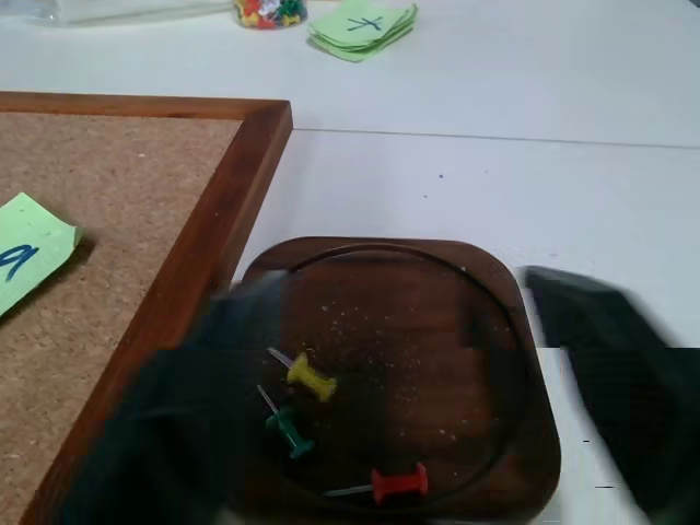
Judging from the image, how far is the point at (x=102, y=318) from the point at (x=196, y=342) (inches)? 3 inches.
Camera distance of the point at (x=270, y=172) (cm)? 20 centimetres.
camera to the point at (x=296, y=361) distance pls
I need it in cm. 13 centimetres.
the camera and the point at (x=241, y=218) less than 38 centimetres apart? Yes.
